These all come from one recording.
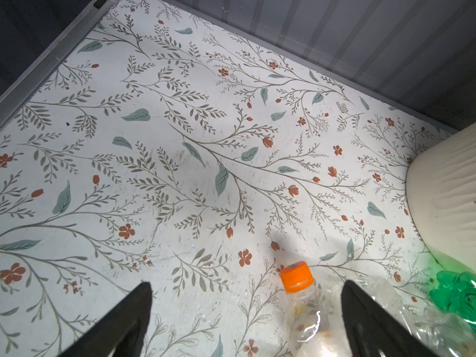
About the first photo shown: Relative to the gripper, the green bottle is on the right.
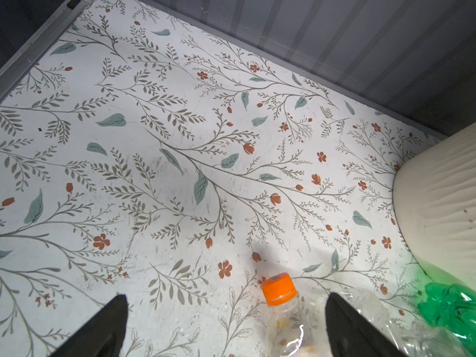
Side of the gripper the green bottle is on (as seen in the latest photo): right
